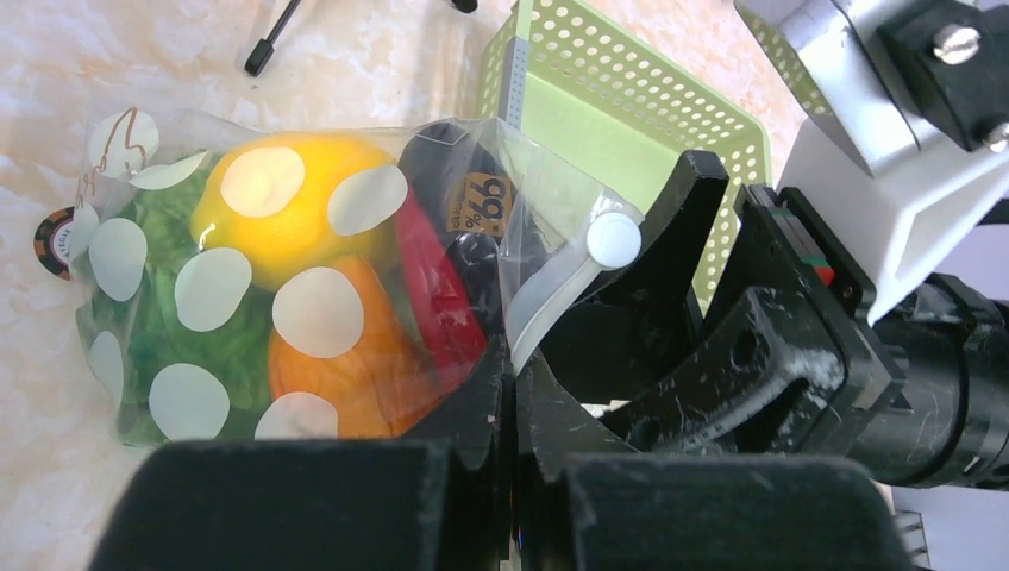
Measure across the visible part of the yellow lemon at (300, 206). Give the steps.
Physical size ≈ 7.5 cm
Edge pixels: (191, 231), (404, 183)
Size in the image = sqrt((404 - 191)^2 + (231 - 183)^2) = 218 px
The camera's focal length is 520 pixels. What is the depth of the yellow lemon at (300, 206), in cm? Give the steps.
Distance = focal length * physical size / size in the image = 520 * 7.5 / 218 = 17.9 cm
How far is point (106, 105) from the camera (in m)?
0.273
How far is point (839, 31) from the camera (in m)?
0.088
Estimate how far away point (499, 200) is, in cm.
15.8
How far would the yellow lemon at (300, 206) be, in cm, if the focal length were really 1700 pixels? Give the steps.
Distance = focal length * physical size / size in the image = 1700 * 7.5 / 218 = 58.5 cm
